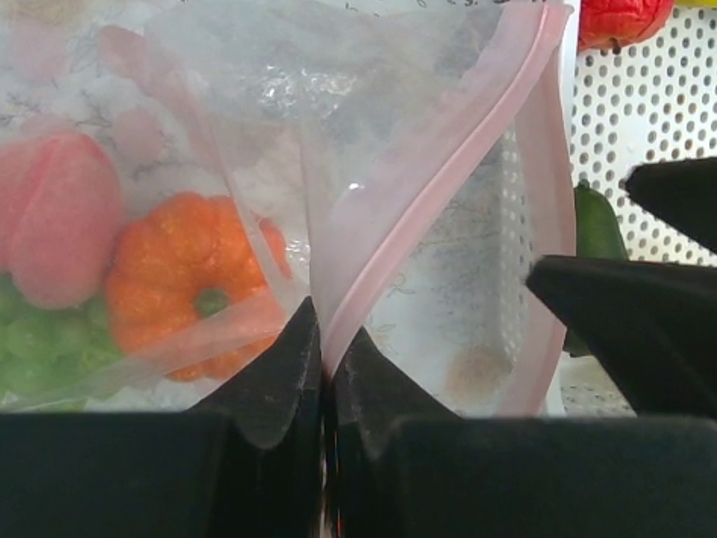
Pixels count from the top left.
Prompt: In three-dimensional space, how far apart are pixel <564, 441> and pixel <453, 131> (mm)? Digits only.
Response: 104

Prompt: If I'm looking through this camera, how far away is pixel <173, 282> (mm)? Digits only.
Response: 277

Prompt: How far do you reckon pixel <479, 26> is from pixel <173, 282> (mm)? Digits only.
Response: 218

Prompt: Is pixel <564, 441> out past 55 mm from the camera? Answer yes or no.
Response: No.

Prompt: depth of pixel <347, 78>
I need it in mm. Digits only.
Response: 314

